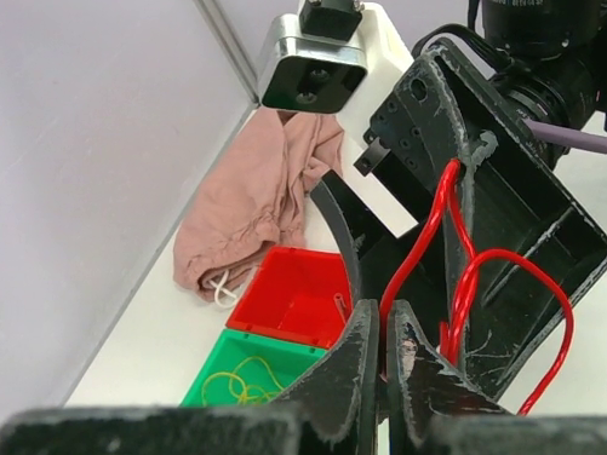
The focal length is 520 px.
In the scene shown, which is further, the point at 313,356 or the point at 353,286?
the point at 313,356

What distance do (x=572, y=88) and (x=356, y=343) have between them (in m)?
0.209

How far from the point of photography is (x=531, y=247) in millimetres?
179

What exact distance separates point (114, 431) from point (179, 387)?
69.7 centimetres

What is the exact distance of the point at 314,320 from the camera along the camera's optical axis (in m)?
0.668

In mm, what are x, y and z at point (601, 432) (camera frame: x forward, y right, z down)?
(29, 18, 13)

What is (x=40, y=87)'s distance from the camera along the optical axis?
2.480 feet

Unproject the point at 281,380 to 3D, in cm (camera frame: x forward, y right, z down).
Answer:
(62.6, -2.4, 18.2)

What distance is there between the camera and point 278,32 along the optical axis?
22.5cm

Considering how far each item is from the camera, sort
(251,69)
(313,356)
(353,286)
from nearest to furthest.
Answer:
(353,286) < (313,356) < (251,69)

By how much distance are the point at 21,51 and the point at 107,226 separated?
0.836 ft

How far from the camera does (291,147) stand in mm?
869

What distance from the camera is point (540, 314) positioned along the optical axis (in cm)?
17.6

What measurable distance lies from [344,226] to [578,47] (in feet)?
0.506

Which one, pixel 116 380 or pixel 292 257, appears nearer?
pixel 292 257

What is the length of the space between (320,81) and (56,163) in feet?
2.083

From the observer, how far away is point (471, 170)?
0.570ft

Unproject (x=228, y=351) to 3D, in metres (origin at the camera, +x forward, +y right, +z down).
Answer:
(0.606, -0.082, 0.140)

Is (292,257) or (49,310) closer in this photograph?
(292,257)

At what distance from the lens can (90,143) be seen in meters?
0.817

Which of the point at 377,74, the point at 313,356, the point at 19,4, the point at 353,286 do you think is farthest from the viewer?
the point at 19,4

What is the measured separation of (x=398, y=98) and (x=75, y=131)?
0.690 m

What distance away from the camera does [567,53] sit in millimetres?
249
